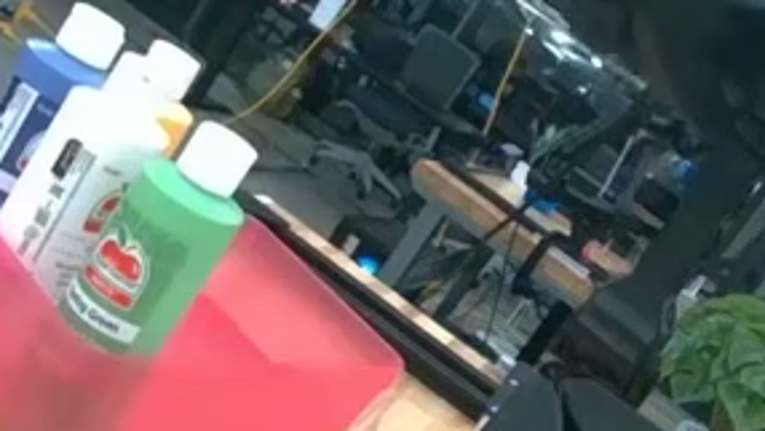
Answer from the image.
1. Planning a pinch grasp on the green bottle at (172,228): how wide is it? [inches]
1.9 inches
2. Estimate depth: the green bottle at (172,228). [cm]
36.7 centimeters
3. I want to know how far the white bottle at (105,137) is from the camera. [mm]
391 millimeters
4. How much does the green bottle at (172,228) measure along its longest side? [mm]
109 millimeters
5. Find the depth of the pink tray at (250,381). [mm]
450 millimeters
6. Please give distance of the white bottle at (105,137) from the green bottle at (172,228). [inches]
2.5 inches
